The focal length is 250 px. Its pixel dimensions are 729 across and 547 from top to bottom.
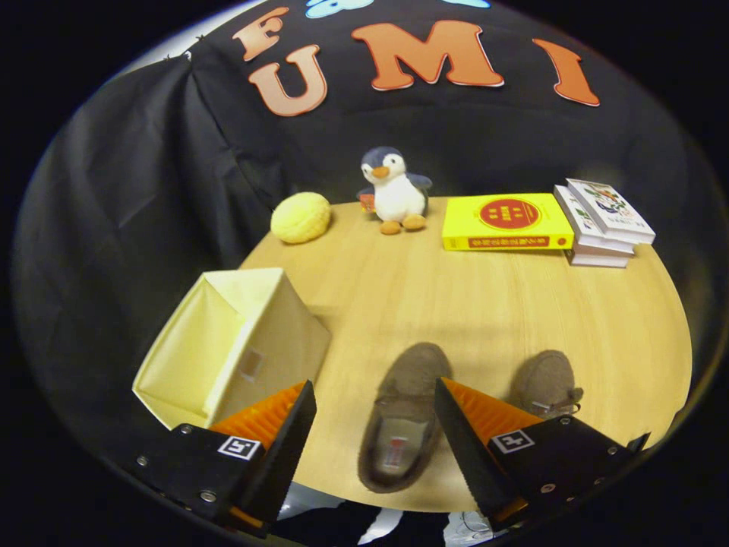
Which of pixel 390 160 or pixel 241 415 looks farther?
pixel 390 160

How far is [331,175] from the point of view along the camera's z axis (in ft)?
2.975

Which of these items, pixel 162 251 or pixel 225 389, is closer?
pixel 225 389

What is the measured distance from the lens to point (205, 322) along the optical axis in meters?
0.362

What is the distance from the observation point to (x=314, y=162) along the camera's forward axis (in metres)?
0.894

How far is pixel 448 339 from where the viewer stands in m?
0.352

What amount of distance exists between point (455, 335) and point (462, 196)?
56.1 cm

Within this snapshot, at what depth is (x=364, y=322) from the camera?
1.399ft

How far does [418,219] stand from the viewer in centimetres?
55.2

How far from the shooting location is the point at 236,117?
0.803m

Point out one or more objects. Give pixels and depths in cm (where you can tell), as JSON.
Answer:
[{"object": "plush penguin", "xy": [396, 190], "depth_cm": 54.1}, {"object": "yellow book", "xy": [506, 222], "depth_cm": 43.0}, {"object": "pale yellow fabric storage box", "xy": [232, 345]}, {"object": "yellow ball", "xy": [301, 216], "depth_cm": 61.7}, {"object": "round wooden tabletop", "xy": [484, 312], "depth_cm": 36.5}, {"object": "brown slipper-style shoe", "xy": [405, 422]}]

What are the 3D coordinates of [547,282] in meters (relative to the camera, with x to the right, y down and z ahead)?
(0.328, 0.014, 0.359)

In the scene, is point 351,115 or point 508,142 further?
point 351,115

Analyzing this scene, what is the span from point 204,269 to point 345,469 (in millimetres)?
1121

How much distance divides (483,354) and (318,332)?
0.255 meters

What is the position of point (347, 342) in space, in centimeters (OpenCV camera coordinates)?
(-2.9, 13.3, 40.5)

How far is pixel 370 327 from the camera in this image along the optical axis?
41.3 cm

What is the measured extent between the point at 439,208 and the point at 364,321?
1.310 ft
